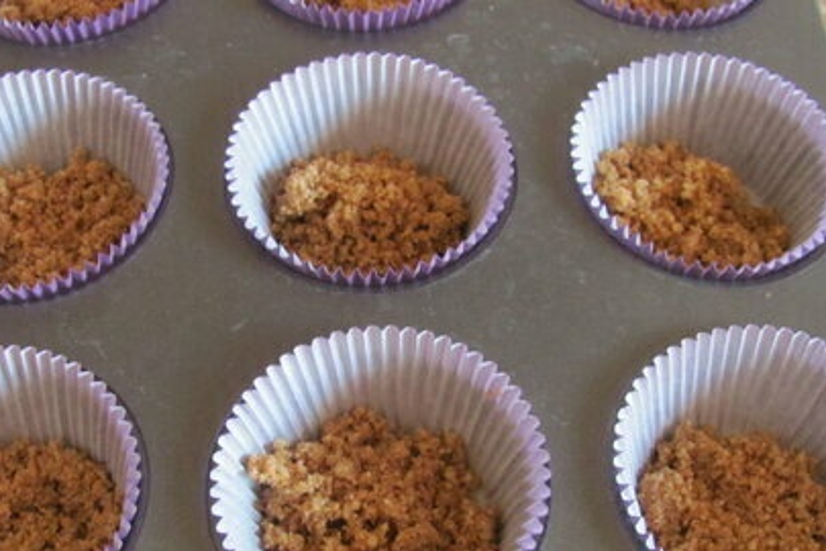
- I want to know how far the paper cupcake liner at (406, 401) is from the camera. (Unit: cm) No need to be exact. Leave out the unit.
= 37
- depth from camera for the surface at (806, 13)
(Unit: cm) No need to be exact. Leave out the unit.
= 42
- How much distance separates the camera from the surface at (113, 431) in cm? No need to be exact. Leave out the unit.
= 35
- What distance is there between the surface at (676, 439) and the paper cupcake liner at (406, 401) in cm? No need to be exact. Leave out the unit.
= 6
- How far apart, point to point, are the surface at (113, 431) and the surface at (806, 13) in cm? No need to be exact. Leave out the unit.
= 20
